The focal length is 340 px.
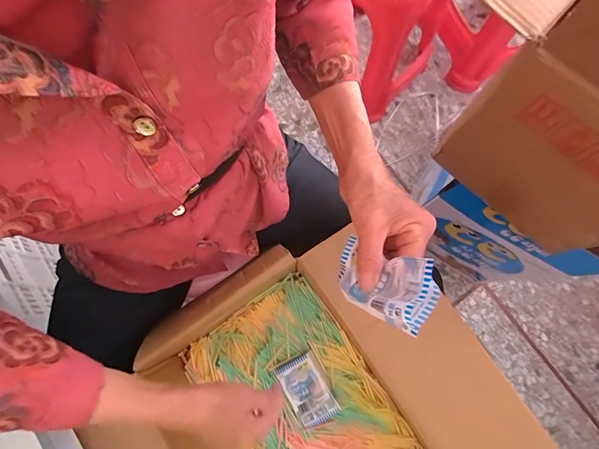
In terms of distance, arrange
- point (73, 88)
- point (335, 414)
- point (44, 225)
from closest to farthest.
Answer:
point (73, 88) → point (44, 225) → point (335, 414)

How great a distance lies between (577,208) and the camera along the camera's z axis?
43.2 centimetres

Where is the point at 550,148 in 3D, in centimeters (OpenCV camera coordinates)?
(30.0, -9.1, 40.6)

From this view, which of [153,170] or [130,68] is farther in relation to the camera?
[153,170]

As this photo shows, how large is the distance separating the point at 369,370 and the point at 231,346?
0.808 feet

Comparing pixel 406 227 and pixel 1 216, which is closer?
pixel 1 216

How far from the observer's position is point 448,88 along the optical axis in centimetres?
118.6

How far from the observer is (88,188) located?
0.774 feet

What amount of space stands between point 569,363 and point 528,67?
1.034 m

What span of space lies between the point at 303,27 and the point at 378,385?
53.2 cm

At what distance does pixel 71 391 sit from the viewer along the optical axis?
0.287 m

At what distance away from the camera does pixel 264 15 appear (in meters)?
0.217

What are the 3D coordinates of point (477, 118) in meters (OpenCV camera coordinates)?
(0.242, -0.144, 0.462)

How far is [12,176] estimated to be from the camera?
0.204 metres

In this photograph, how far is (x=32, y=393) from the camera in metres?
0.270

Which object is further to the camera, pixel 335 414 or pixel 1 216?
pixel 335 414

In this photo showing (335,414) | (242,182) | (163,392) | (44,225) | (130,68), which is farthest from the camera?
(335,414)

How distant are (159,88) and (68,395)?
0.261 metres

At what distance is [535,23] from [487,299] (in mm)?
905

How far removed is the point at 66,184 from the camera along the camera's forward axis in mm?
225

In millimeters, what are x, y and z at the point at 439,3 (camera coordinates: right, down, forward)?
(438, -691, 1062)

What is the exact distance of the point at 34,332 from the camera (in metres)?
0.301

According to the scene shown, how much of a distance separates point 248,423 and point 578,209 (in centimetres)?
47.4
